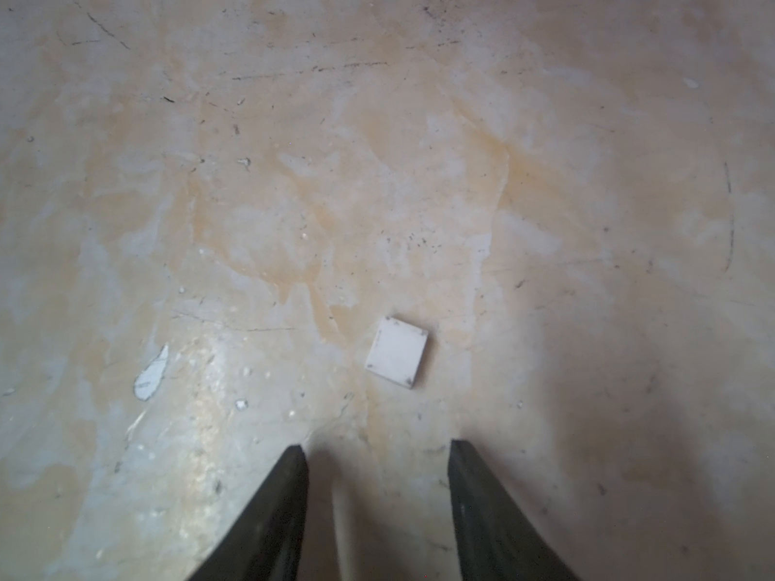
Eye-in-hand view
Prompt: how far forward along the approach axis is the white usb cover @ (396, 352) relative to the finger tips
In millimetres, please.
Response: 27 mm

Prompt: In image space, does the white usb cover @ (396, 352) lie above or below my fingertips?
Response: Above

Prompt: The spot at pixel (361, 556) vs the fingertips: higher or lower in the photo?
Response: Lower

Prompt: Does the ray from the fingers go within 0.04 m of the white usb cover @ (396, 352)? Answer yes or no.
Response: Yes

